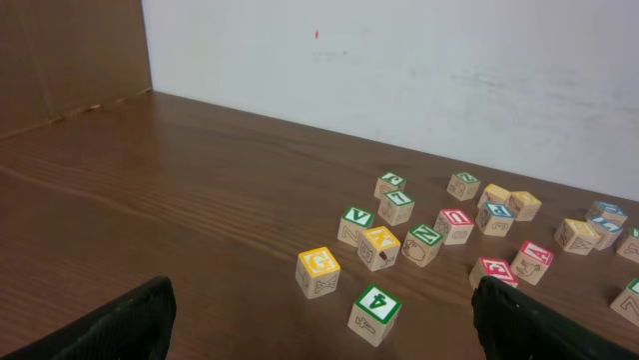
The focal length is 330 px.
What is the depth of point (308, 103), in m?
0.624
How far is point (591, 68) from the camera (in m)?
0.485
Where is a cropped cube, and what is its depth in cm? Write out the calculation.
Pixel: (377, 250)
Edge pixels: (364, 262), (392, 234)
Size in pixels = √((392 - 364)² + (262 - 234)²) = 40 px
Real size ≈ 4.1 cm
Distance = focal length × real size / size in pixels = 330 × 4.1 / 40 = 33.8 cm
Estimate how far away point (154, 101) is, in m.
0.643
